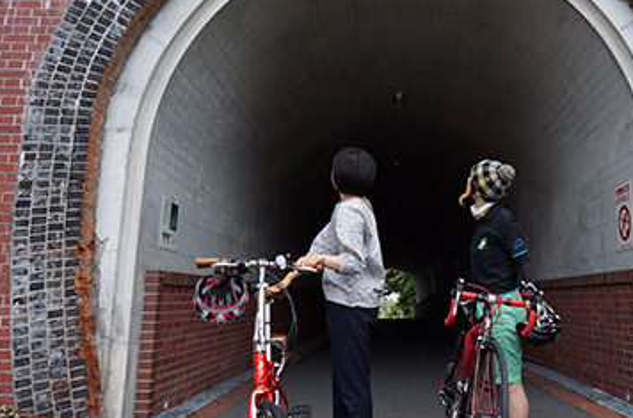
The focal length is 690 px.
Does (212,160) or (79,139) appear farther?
(212,160)

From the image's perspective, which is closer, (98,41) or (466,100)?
(98,41)

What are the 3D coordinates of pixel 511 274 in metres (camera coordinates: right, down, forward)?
(1.14, 0.39, 4.00)

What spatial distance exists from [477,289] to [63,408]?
10.2 ft

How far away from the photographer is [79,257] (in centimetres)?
563

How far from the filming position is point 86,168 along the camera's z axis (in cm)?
572

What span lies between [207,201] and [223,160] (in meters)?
0.56

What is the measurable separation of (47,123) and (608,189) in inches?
194

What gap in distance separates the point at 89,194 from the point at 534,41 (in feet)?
14.5

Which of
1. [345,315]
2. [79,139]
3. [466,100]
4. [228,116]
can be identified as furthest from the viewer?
[466,100]

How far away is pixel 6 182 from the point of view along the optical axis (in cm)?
564

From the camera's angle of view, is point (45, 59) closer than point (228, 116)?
Yes

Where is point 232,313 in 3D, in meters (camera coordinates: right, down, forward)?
(-0.39, 0.51, 3.67)

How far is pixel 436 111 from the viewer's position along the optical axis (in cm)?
1082

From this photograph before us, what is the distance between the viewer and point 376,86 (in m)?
10.1

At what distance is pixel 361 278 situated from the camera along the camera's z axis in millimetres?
3737

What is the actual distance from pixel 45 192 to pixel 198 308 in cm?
249

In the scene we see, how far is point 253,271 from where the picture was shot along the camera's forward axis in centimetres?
368

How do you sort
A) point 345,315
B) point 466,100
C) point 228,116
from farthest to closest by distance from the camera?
point 466,100 → point 228,116 → point 345,315

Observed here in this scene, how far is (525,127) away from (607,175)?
2.28 metres

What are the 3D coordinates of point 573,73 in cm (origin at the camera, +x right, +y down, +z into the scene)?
(256, -134, 654)

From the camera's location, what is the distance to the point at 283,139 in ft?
32.2

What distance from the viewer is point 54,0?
231 inches
